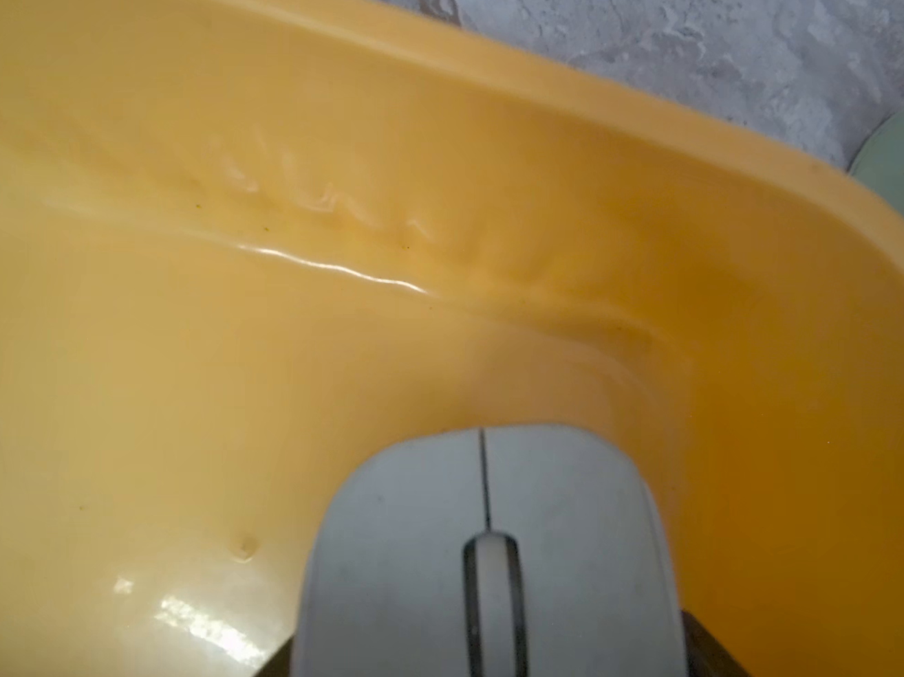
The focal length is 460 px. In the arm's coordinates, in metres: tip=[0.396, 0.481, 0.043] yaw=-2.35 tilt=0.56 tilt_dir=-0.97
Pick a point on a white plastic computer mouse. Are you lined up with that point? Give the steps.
White plastic computer mouse: at (469, 540)
Going straight down, the gripper lands at: (497, 596)
Error right in the picture ≈ -0.010 m
Error up in the picture ≈ 0.024 m
Picture right, in the arm's axes = (cos(yaw), sin(yaw)) = (cos(-2.35), sin(-2.35)) = (-0.703, -0.711)
Picture up, in the arm's axes = (-sin(yaw), cos(yaw)) = (0.711, -0.703)
Move = error right × picture right + error up × picture up = -0.010 × (-0.703, -0.711) + 0.024 × (0.711, -0.703) = (0.024, -0.010) m
Target = tip + move = (0.396, 0.481) + (0.024, -0.010) = (0.420, 0.471) m
Length of the move = √(0.024² + (-0.010)²) = 0.026 m
Lined up (within 0.02 m)? 0.026 ≥ 0.02, so no
